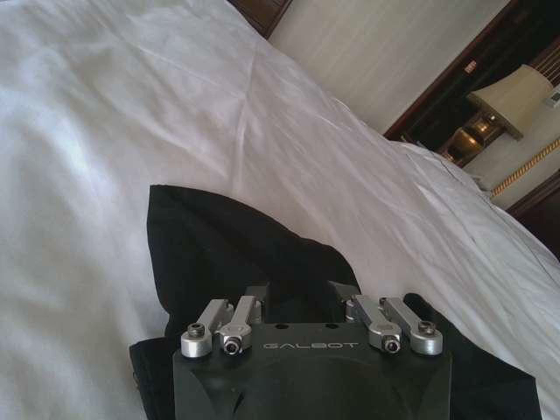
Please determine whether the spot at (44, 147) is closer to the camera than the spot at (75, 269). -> No
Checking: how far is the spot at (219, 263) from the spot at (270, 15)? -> 2.65 m
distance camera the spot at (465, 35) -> 3.07 m
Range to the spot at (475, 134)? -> 2.24 m
